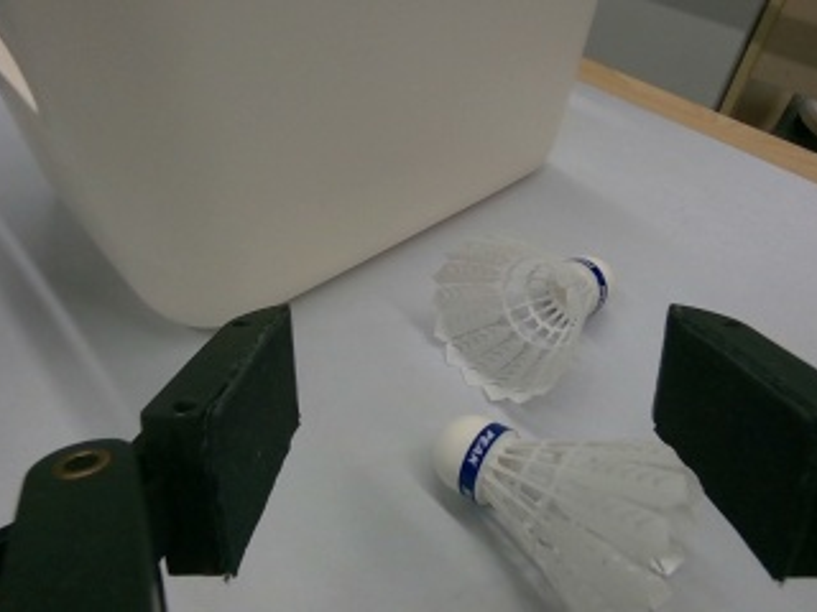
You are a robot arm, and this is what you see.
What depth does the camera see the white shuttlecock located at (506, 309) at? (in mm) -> 227 mm
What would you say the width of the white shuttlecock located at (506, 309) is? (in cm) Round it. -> 6 cm
